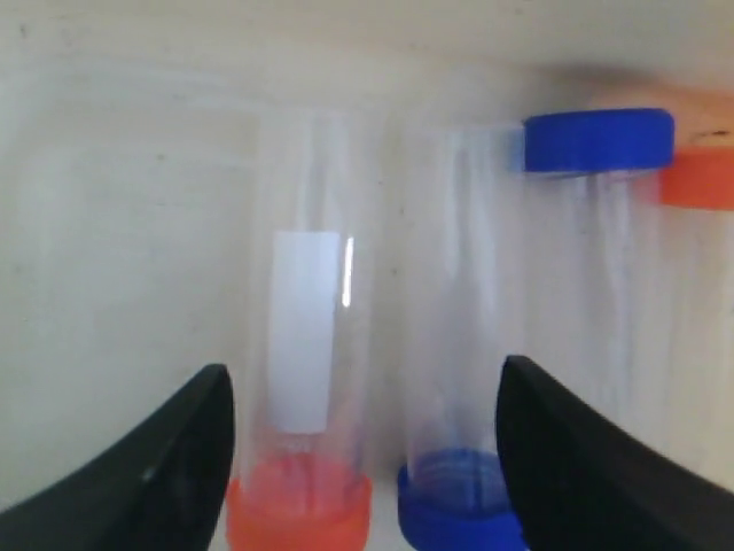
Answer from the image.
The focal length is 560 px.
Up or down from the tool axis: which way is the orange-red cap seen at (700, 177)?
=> up
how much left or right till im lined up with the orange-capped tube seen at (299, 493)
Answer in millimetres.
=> left 14
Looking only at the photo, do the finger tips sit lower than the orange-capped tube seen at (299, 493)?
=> no
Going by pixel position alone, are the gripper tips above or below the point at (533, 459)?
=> above
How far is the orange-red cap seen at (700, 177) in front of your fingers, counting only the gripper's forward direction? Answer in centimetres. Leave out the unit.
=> 3.2
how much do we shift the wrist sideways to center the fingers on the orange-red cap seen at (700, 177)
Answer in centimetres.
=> right 8.2
